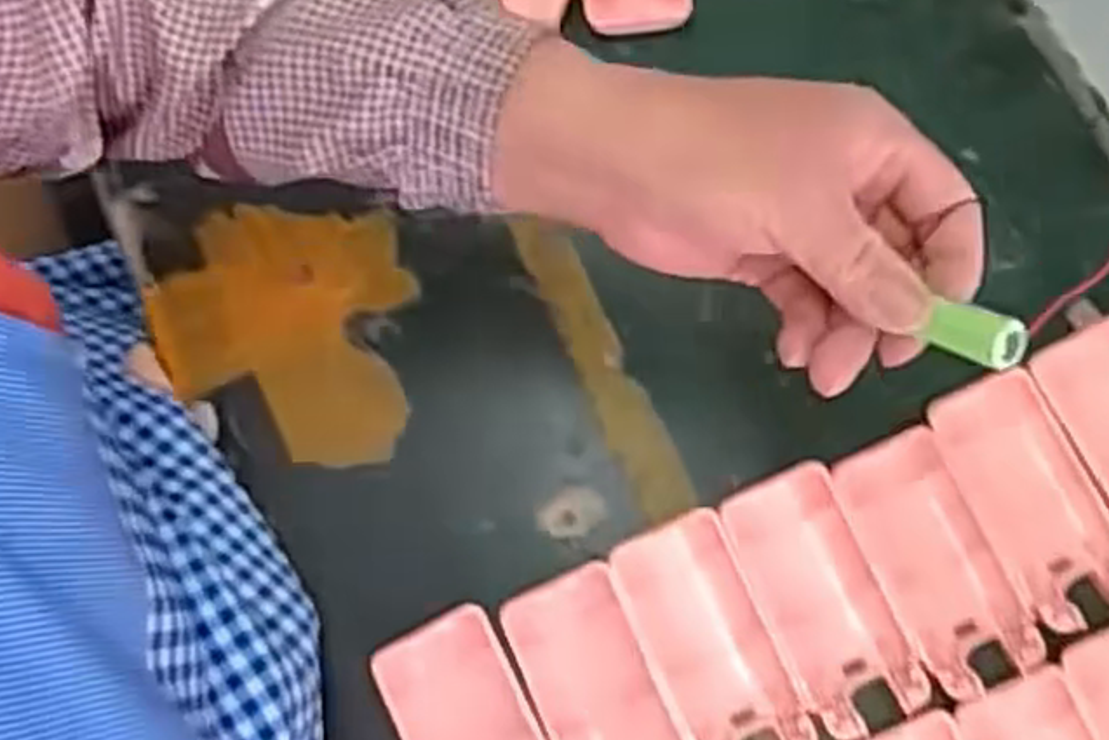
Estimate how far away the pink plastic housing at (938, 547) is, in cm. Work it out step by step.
Endpoints: (853, 455), (983, 687)
Physical span ≈ 10.0 cm
Span in the image = √((983 − 853)² + (687 − 455)²) = 266 px
Focal length ≈ 1180 px
Depth = focal length × physical span / span in the image = 1180 × 10.0 / 266 = 44.4 cm
